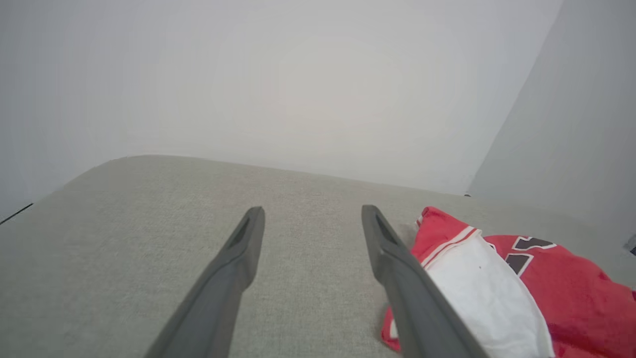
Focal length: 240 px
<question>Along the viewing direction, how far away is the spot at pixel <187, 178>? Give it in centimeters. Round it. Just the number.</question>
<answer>40</answer>
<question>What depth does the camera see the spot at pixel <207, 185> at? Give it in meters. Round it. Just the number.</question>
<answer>0.38</answer>
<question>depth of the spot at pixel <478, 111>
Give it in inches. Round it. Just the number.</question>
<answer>25</answer>
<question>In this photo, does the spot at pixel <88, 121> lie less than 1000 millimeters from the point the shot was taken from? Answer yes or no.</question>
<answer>yes</answer>
